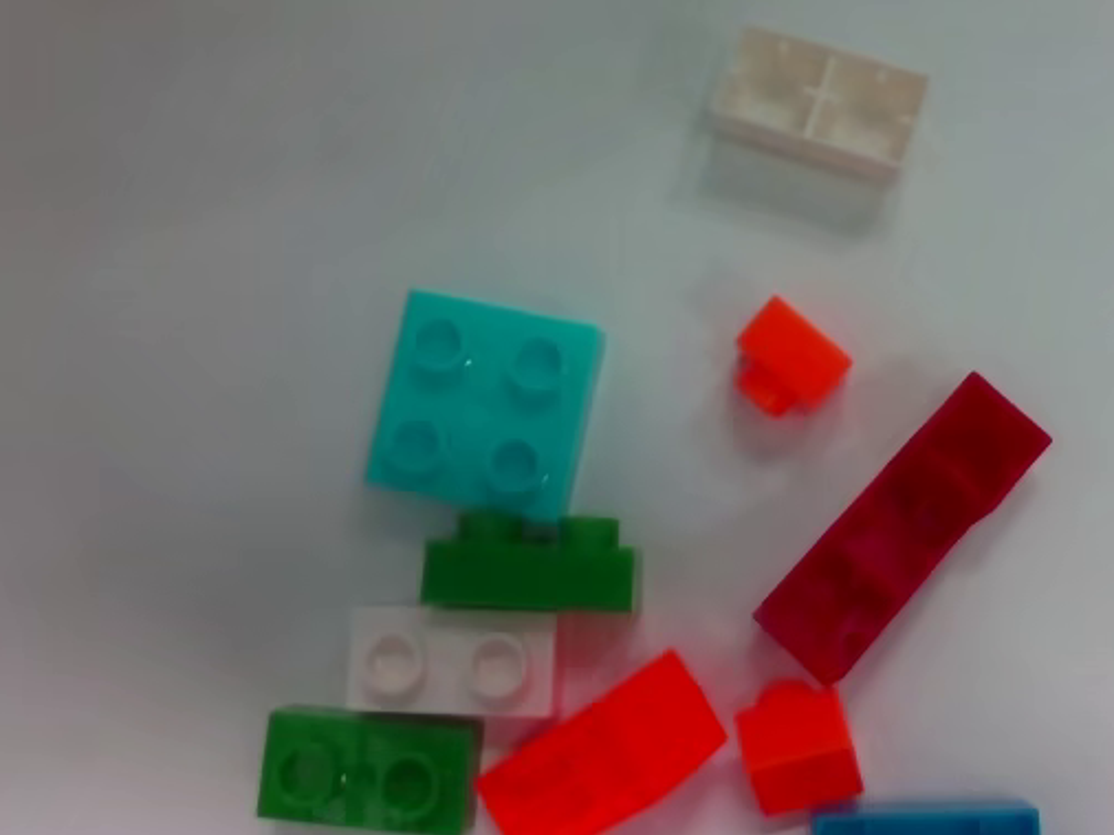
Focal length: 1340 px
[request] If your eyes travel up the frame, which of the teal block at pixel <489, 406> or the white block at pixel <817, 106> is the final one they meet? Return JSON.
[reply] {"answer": "the white block"}
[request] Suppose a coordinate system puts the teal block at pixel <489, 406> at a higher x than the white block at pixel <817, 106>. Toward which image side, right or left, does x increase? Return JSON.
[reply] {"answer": "left"}
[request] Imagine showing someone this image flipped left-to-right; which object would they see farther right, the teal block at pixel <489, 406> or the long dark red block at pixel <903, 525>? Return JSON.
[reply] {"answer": "the teal block"}
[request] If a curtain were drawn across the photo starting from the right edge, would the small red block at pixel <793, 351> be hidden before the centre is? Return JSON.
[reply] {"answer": "yes"}
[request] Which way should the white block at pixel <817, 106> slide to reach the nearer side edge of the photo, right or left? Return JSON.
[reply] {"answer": "right"}
